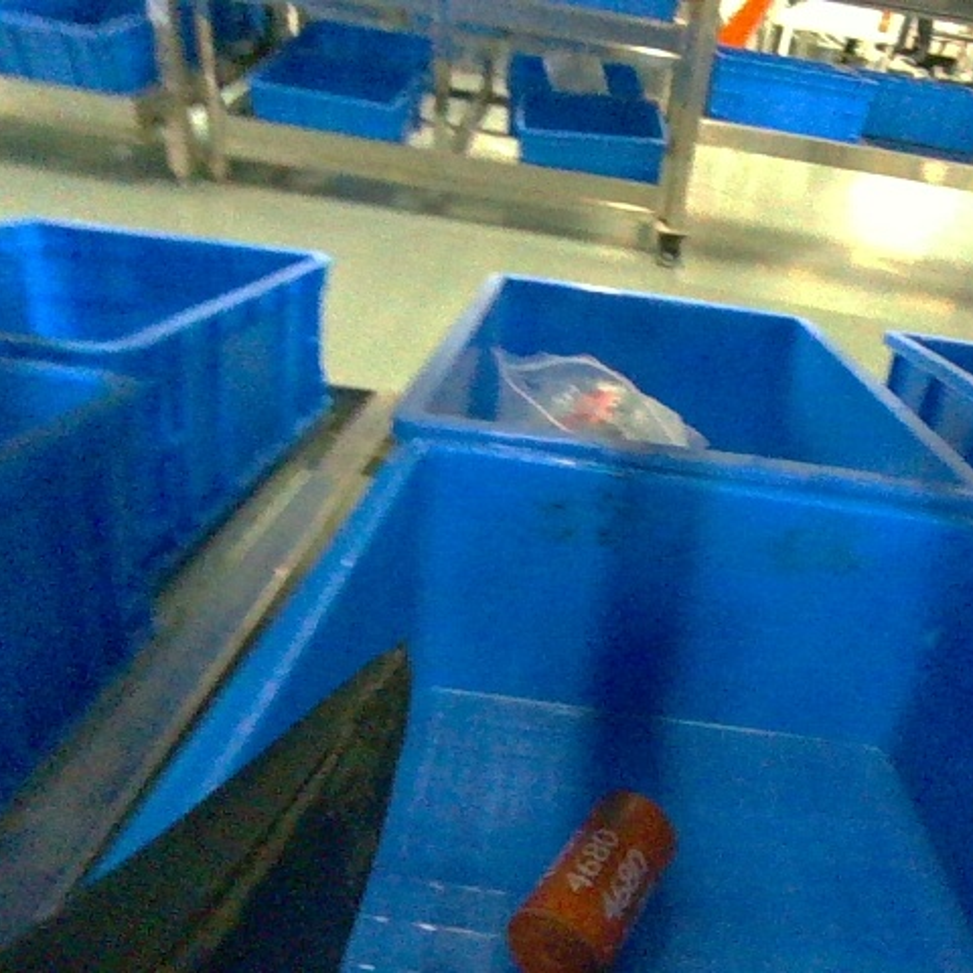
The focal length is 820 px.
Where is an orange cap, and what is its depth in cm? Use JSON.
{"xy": [592, 882], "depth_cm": 33.2}
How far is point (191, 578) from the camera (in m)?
0.567
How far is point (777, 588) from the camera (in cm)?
45.6
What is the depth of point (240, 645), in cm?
48.7
